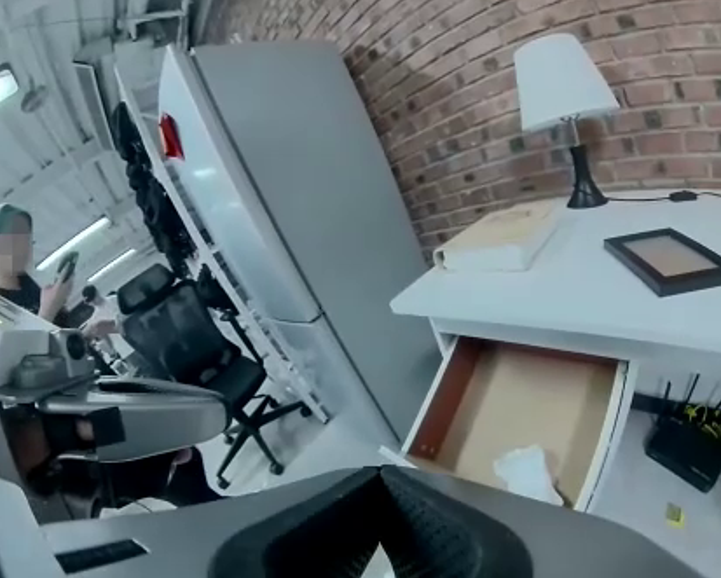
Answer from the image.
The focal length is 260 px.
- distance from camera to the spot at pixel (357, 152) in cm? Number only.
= 85.3
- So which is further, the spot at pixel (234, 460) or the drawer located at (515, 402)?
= spot at pixel (234, 460)
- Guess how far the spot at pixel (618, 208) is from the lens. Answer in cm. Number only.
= 39.4
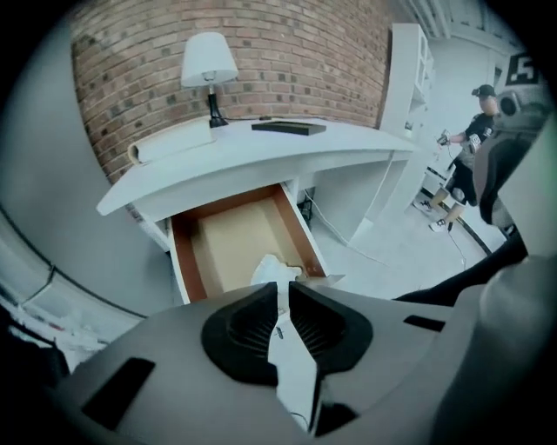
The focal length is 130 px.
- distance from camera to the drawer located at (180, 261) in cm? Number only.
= 23.1
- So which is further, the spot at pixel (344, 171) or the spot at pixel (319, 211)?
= spot at pixel (319, 211)
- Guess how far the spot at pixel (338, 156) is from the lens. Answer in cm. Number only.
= 28.6
